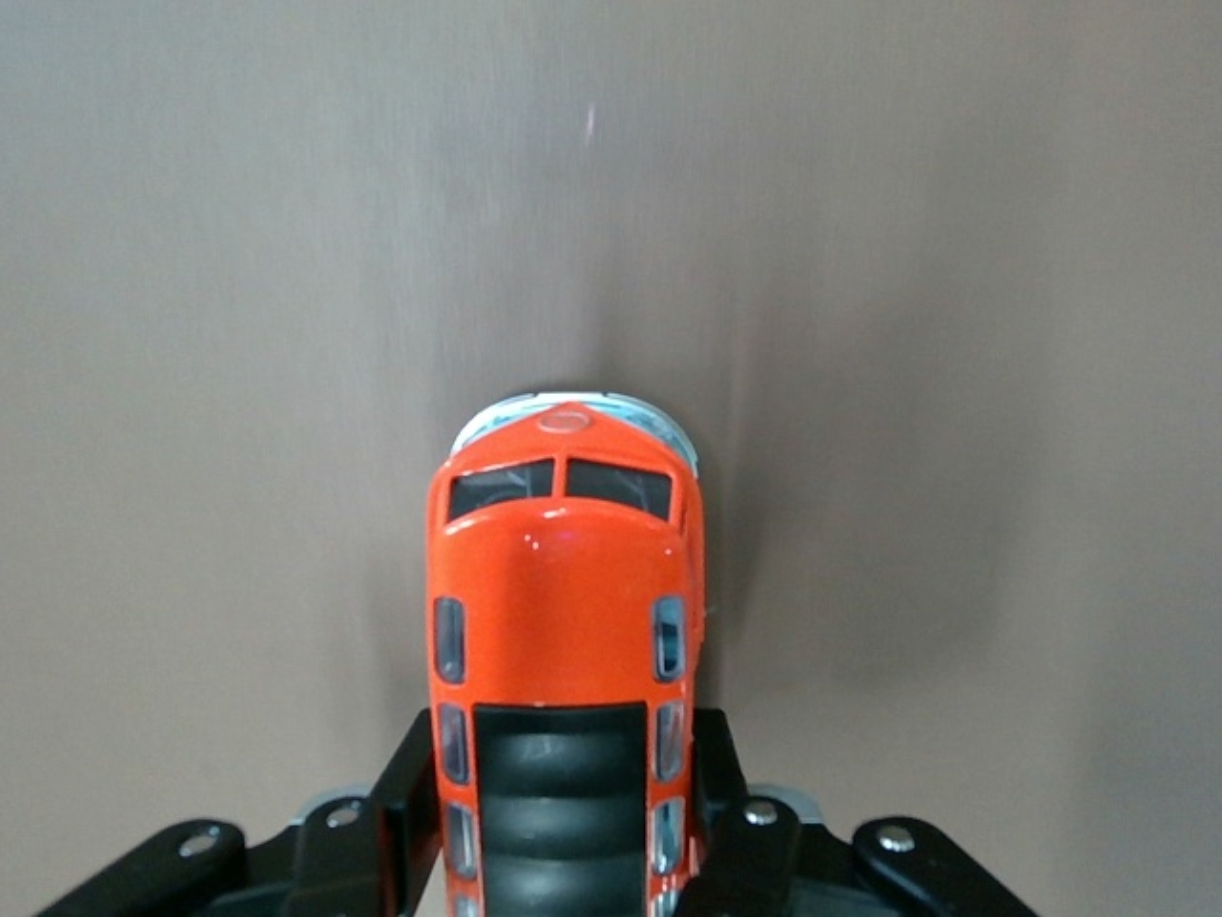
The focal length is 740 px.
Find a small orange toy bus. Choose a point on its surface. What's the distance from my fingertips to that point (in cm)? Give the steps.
Where the fingertips would meet: pixel (570, 746), depth ≈ 16.4 cm
Small orange toy bus: pixel (566, 514), depth ≈ 11.6 cm
Forward = object depth - fingertip depth = 11.6 - 16.4 = -4.8 cm
Right of the fingertips ≈ 0.2 cm
Down from the fingertips ≈ -5.5 cm
Total distance = sqrt(forward^2 + right^2 + down^2) = sqrt((-4.8)^2 + 0.2^2 + (-5.5)^2) = 7.3 cm
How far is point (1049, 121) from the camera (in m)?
0.143
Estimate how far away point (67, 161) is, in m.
0.146
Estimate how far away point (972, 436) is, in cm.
15.6
